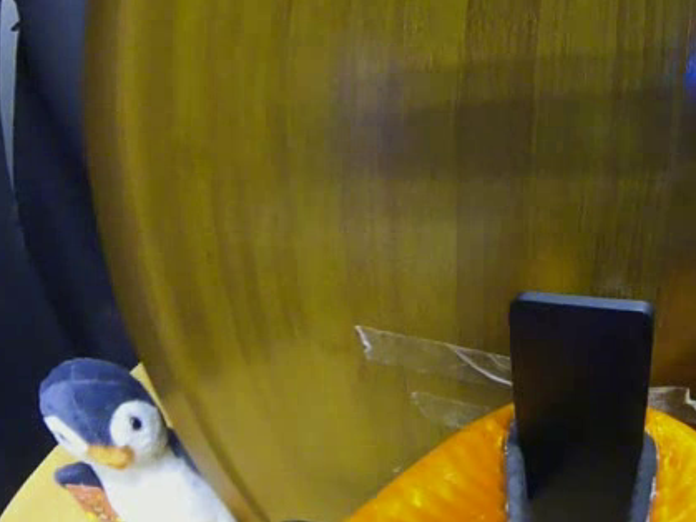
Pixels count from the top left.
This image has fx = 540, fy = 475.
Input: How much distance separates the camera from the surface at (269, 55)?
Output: It's 18cm away.
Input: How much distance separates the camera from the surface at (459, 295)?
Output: It's 18cm away.
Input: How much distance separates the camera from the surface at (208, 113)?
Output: It's 21cm away.
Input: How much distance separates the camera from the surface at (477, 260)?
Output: It's 17cm away.
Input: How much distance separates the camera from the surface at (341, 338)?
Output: It's 22cm away.
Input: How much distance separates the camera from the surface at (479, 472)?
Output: It's 12cm away.
